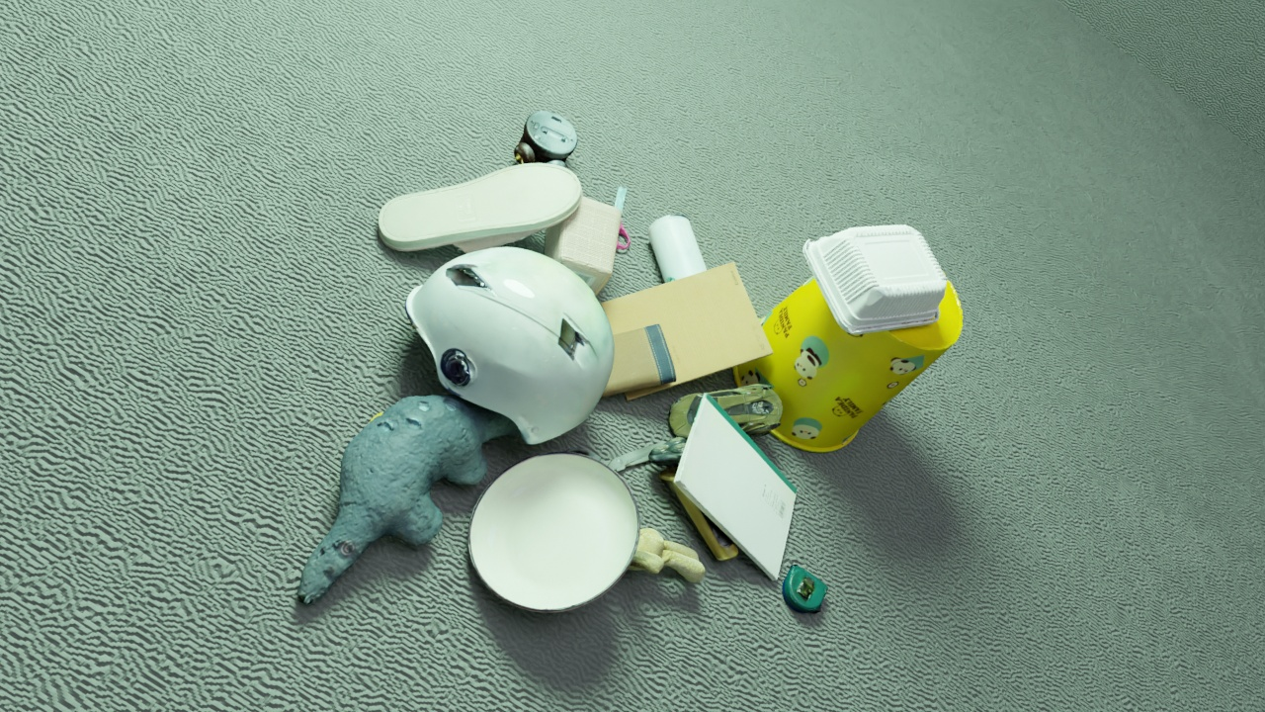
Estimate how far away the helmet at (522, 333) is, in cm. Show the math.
Opposite edges: (473, 251), (565, 433)
True size parallel to the image plane ≈ 24.1 cm
Size in pixels = sqrt((565 - 473)^2 + (433 - 251)^2) = 204 px
Focal length ≈ 910 px
Distance from the camera = focal length * true size / size in pixels = 910 * 24.1 / 204 = 107.5 cm
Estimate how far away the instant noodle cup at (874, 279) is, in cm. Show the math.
Opposite edges: (814, 277), (946, 277)
True size parallel to the image plane ≈ 16.3 cm
Size in pixels = 946 - 814 = 132 px
Distance from the camera = focal length * true size / size in pixels = 910 * 16.3 / 132 = 112.4 cm
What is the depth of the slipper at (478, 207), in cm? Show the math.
Opposite edges: (381, 240), (581, 186)
True size parallel to the image plane ≈ 27.7 cm
Size in pixels = sqrt((581 - 381)^2 + (240 - 186)^2) = 207 px
Distance from the camera = focal length * true size / size in pixels = 910 * 27.7 / 207 = 121.8 cm
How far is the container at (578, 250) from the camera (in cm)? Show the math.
Opposite edges: (616, 208), (568, 267)
True size parallel to the image plane ≈ 10.6 cm
Size in pixels = sqrt((616 - 568)^2 + (267 - 208)^2) = 76 px
Distance from the camera = focal length * true size / size in pixels = 910 * 10.6 / 76 = 126.9 cm
